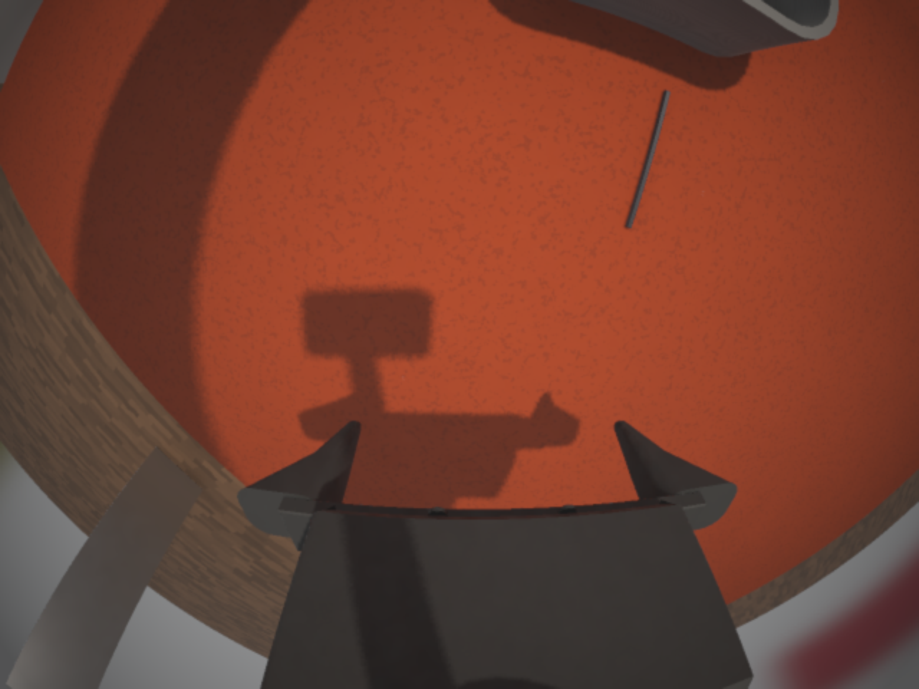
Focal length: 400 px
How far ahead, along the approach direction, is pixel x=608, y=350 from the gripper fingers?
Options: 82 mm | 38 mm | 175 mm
82 mm

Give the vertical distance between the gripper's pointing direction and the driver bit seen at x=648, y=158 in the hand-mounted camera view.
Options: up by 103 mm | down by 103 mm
up by 103 mm

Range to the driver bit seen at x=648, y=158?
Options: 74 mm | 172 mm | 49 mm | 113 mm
172 mm

